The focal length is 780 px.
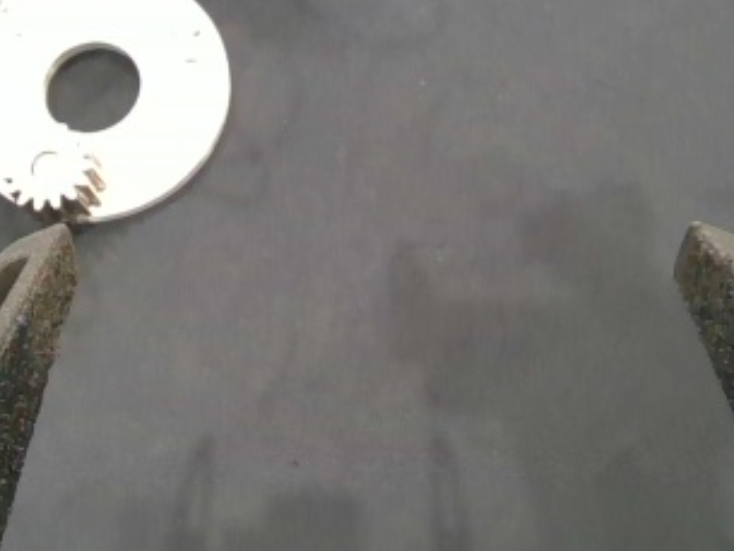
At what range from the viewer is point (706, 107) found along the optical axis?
40.3 centimetres

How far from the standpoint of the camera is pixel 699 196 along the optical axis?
0.391 meters

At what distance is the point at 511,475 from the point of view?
13.91 inches

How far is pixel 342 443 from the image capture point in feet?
1.158

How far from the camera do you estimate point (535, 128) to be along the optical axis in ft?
1.300

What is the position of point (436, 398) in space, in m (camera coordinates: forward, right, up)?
(0.360, 0.031, -0.056)

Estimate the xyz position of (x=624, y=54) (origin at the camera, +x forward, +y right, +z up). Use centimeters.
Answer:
(40.8, 12.9, 11.2)

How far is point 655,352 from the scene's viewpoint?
0.371m

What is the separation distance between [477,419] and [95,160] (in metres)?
0.219

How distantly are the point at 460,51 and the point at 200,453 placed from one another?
9.33 inches

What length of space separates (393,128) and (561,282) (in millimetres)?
111

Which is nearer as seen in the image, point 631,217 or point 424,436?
point 424,436

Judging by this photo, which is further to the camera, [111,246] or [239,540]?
[111,246]

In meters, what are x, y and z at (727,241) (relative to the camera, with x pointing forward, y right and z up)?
(0.120, 0.053, 0.005)

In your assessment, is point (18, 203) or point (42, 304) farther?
point (18, 203)

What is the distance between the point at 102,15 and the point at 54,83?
0.042 m

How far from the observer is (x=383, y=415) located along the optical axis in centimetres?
35.7

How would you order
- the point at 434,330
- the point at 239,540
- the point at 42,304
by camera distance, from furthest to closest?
the point at 434,330, the point at 239,540, the point at 42,304

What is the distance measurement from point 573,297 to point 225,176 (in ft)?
0.580

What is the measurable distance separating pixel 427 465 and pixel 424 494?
0.041 feet

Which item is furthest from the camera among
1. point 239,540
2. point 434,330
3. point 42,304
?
point 434,330

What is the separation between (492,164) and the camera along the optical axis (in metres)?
0.390

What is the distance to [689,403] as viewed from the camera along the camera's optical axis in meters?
0.366
